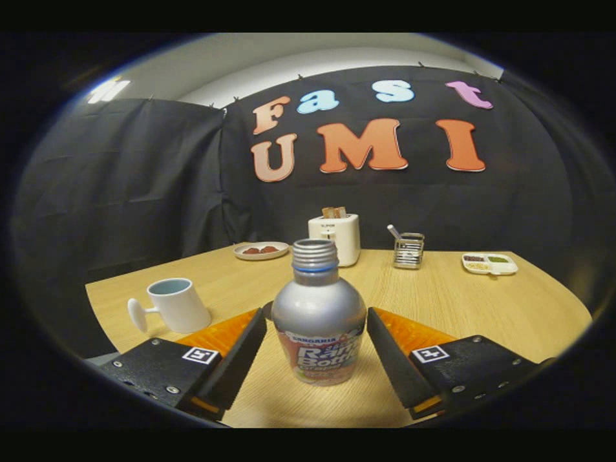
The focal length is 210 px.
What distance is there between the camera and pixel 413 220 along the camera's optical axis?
0.73 meters

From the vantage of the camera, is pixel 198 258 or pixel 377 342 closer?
pixel 377 342

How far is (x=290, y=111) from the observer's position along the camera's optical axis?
836 mm

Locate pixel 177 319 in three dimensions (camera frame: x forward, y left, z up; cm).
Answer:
(22.6, 18.1, -13.7)

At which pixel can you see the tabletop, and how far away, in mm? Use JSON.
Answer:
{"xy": [460, 302], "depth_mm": 273}

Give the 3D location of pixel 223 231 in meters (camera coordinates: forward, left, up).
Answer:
(1.025, 0.433, 0.003)

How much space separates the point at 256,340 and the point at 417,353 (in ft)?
0.32

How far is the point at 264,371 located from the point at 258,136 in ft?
3.53

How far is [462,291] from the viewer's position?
0.31m

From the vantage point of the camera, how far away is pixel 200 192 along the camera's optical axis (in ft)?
3.11

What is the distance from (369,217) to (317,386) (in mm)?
737

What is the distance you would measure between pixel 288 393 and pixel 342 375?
0.06 meters

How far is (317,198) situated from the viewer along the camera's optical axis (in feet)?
2.93

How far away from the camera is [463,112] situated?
507mm

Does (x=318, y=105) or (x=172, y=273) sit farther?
(x=318, y=105)

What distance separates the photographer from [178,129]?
31.35 inches

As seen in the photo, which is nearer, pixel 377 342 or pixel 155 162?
pixel 377 342

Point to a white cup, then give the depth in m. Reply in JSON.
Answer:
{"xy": [178, 304], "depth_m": 0.228}

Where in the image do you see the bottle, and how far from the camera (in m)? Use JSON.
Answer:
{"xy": [318, 315], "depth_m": 0.116}

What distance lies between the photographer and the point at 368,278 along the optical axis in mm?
449
